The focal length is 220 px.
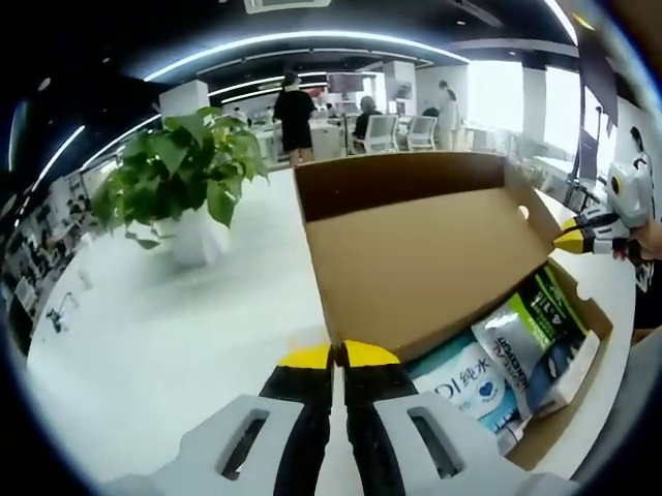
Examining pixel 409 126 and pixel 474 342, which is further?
pixel 409 126

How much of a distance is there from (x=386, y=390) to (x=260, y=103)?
6.90 meters

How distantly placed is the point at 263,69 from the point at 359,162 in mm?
6451

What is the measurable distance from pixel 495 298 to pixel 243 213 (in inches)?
23.33

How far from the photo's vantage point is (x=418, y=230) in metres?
0.20

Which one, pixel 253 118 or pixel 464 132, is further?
pixel 253 118

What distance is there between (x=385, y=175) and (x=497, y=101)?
18.236 ft

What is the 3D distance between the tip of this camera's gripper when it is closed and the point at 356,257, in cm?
6.9

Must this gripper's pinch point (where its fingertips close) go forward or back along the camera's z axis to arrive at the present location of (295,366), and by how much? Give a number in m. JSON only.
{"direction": "back", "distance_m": 0.040}

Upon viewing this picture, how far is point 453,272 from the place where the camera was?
0.572 feet

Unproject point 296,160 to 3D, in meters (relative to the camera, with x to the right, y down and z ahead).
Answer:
(-0.526, -1.055, 2.517)

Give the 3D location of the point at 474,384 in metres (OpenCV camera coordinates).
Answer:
(0.123, 0.126, 0.140)

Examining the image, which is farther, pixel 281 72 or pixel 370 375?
pixel 281 72

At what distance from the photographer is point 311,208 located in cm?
19.3

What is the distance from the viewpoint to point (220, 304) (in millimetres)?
302

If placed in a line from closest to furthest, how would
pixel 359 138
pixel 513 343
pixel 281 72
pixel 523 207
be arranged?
pixel 513 343 → pixel 523 207 → pixel 359 138 → pixel 281 72

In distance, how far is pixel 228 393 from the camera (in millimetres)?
186

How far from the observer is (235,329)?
0.26 meters

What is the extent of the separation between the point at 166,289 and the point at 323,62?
21.780ft

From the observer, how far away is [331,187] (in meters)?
0.19

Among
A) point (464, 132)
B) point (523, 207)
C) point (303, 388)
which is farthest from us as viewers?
point (464, 132)

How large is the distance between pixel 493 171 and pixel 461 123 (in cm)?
401.0

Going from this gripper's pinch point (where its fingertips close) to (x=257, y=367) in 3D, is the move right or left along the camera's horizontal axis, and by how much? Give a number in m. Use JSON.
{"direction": "left", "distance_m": 0.095}

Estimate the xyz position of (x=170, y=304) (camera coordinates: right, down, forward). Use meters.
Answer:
(-0.307, 0.105, 0.299)

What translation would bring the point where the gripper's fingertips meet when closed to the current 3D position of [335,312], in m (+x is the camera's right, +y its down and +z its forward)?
(0.000, -0.003, 0.029)

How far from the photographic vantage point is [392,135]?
99.48 inches

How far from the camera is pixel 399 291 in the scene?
0.537 ft
